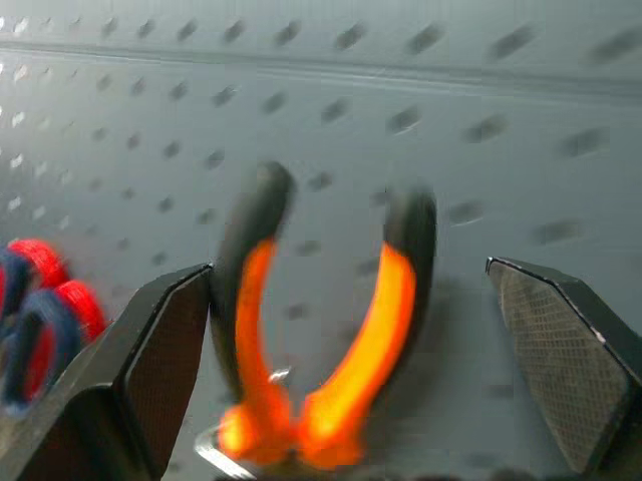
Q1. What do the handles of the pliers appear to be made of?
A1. Plastic or rubber

Q2. How far does pixel x=503, y=27 lie from the point of view of this shot in centimeters? Number only.
A2. 10.2

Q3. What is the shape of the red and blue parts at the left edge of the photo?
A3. They are shaped like rounded loops.

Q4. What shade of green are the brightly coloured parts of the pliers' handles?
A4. The brightly coloured parts of the handles are orange, not green.

